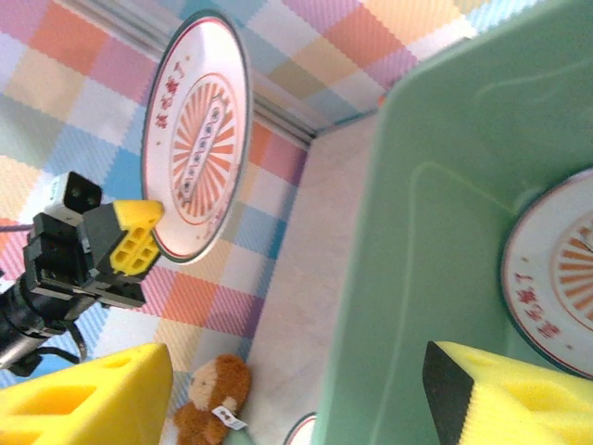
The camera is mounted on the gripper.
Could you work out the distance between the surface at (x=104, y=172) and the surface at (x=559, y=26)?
The distance is about 63.0cm.

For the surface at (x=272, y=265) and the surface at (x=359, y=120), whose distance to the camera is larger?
That's the surface at (x=272, y=265).

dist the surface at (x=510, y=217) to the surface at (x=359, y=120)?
Looks like 39.5cm.

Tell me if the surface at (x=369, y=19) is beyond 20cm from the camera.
Yes

